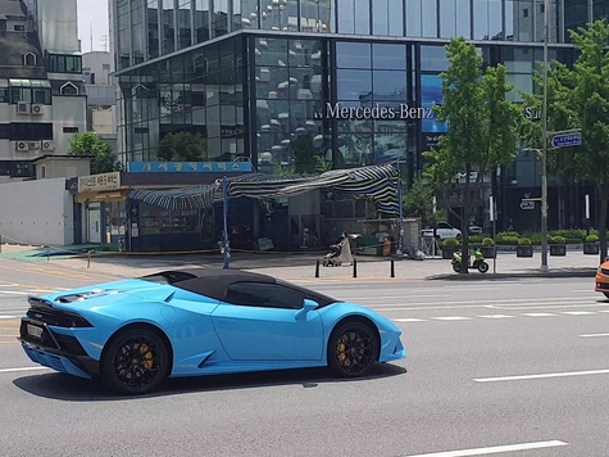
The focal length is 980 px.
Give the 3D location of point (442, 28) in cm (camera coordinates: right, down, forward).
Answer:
(893, -1287, 6397)

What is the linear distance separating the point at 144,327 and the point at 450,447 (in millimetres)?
3593

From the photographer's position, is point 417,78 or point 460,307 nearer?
point 460,307

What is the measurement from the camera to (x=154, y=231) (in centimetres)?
5203

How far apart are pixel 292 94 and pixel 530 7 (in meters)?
18.8

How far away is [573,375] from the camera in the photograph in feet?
38.9

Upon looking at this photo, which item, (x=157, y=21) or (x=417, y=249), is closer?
(x=417, y=249)

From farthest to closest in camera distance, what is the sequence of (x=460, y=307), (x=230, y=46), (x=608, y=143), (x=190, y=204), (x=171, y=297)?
(x=230, y=46) > (x=190, y=204) > (x=608, y=143) > (x=460, y=307) > (x=171, y=297)

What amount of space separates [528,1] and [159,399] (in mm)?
61721

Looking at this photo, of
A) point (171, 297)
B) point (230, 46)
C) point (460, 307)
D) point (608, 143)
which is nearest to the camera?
point (171, 297)

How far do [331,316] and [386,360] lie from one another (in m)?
0.97

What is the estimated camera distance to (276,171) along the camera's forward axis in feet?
192

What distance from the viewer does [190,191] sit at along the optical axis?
45910 millimetres

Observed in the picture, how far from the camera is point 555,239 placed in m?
54.5

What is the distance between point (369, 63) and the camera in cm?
6176

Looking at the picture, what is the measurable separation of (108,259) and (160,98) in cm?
2011

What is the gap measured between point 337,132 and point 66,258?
19.4 meters

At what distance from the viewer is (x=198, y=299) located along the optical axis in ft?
35.2

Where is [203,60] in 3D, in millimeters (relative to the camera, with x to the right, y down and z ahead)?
(-6332, -10459, 61479)

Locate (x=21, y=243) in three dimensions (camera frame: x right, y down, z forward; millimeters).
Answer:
(-19280, 1001, 66434)

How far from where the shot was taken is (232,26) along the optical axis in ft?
193

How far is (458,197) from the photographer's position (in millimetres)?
66561

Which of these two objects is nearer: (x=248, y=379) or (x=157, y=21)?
(x=248, y=379)
